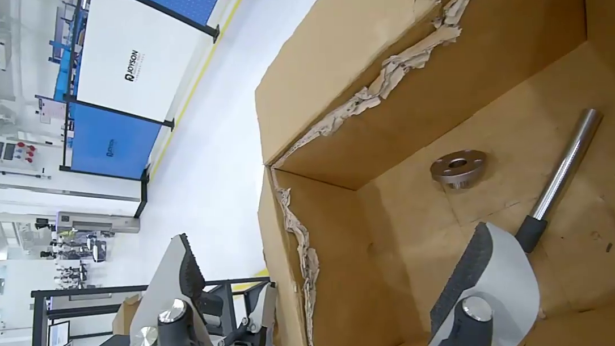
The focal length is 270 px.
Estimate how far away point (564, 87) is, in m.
0.239
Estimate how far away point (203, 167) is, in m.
2.580
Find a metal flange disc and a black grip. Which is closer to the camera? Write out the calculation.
Metal flange disc: at (458, 170), depth ≈ 28.9 cm
Black grip: at (532, 233), depth ≈ 24.4 cm
Depths: 24.4 < 28.9
Closer to the camera: black grip
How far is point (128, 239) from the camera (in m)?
4.069
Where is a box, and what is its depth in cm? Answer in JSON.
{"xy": [478, 57], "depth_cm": 22.8}
